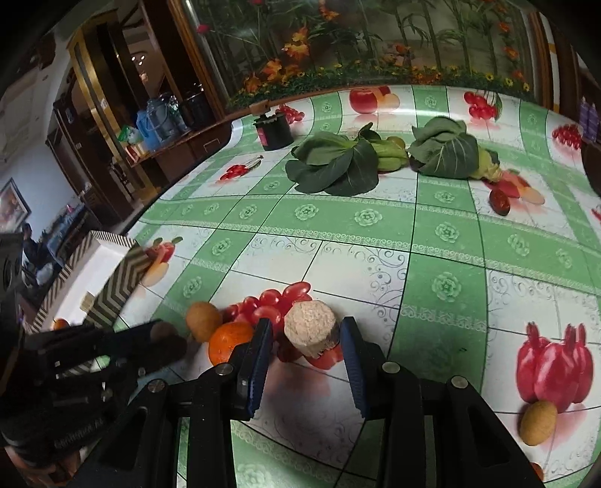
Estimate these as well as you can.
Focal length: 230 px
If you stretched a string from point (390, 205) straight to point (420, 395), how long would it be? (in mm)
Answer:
~169 mm
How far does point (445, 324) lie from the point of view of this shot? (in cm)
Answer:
It's roughly 11.4 cm from the lens.
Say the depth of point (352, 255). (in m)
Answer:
Estimated at 0.166 m.
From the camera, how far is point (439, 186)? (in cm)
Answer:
The depth is 19.4 cm.
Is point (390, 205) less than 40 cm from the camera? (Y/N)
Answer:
Y
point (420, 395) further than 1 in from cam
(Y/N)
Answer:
Y
